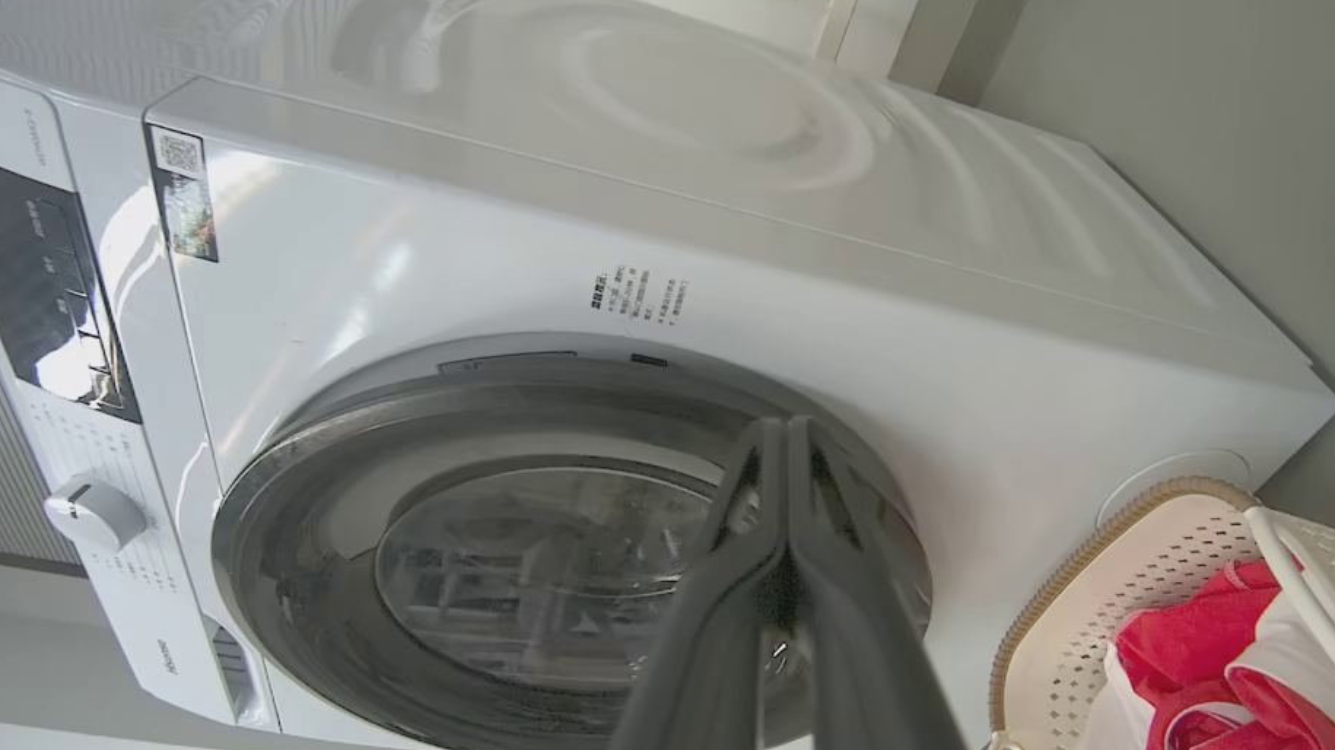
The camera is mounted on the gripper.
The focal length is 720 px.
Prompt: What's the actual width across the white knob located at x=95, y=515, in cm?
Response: It measures about 5.9 centimetres.

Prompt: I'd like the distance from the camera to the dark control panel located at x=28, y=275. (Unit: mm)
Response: That's 395 millimetres.

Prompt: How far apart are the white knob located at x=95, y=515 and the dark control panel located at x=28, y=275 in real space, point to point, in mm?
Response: 181 millimetres

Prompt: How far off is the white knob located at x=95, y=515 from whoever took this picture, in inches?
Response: That's 19.0 inches.

